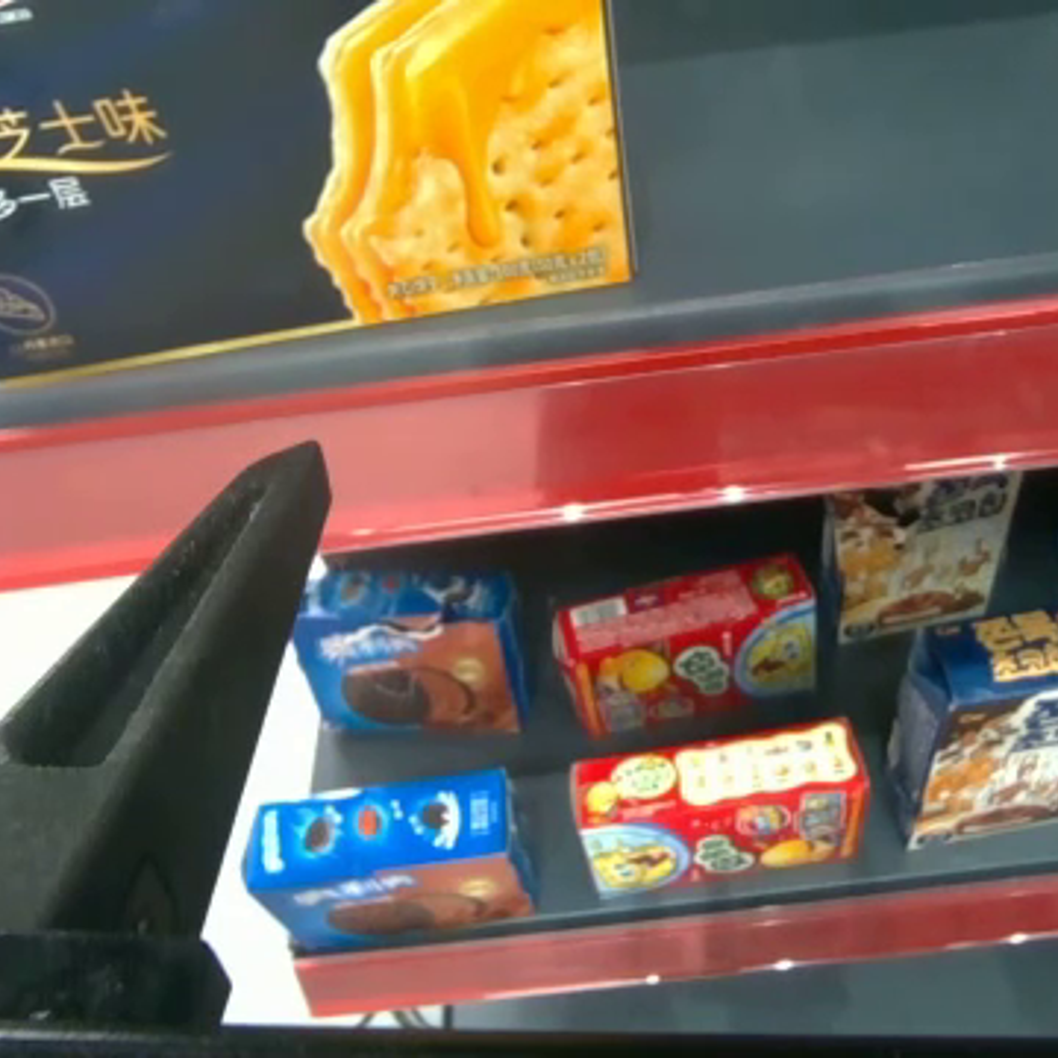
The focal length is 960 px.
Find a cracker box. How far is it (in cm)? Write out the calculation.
Location: (712, 809)
Edge pixels: (580, 832), (864, 785)
Size in pixels = √((864 - 580)² + (832 - 785)²) = 288 px
Physical size ≈ 14.0 cm
Distance from the camera = focal length · physical size / size in pixels = 960 · 14.0 / 288 = 46.7 cm
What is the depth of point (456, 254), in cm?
22.4
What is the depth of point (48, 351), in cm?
22.7
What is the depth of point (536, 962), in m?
0.51
